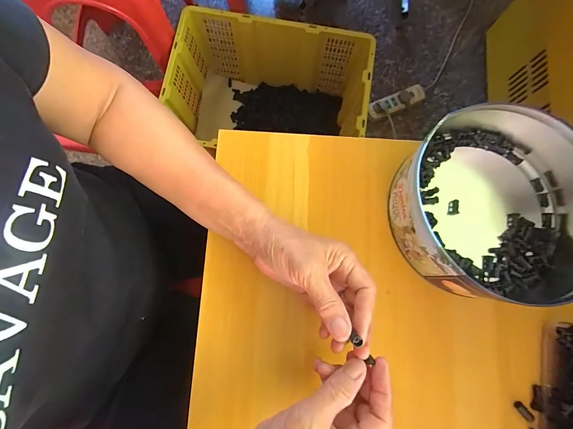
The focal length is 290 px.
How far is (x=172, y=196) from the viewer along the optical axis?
31.5 cm

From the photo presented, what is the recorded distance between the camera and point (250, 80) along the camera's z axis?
0.91 metres

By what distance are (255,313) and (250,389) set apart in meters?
0.08

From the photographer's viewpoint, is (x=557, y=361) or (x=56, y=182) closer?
(x=56, y=182)

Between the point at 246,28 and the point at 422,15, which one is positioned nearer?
the point at 246,28

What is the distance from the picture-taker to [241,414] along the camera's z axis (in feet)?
0.98

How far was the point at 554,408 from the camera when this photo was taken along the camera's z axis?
295 millimetres

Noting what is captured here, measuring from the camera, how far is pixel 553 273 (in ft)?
1.05

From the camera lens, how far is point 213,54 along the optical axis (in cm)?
83.4

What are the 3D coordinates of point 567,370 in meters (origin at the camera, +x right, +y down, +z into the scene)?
(0.285, 0.158, 0.298)

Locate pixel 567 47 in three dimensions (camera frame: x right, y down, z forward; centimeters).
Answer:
(88.3, -52.4, 92.3)

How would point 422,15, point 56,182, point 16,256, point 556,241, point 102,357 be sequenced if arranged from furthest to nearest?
point 422,15, point 556,241, point 102,357, point 56,182, point 16,256

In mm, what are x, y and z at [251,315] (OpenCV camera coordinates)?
(-39, 113, 328)

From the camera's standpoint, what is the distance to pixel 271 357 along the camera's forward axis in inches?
12.52

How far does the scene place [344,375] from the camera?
246 mm

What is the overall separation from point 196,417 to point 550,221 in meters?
0.44

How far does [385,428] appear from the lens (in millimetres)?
226

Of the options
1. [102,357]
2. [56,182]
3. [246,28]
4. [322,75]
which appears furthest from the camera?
[322,75]

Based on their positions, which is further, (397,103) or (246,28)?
(397,103)

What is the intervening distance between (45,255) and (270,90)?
0.84m

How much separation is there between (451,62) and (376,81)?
0.26 meters

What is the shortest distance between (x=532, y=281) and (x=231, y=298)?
329 mm

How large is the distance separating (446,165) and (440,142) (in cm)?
8.9
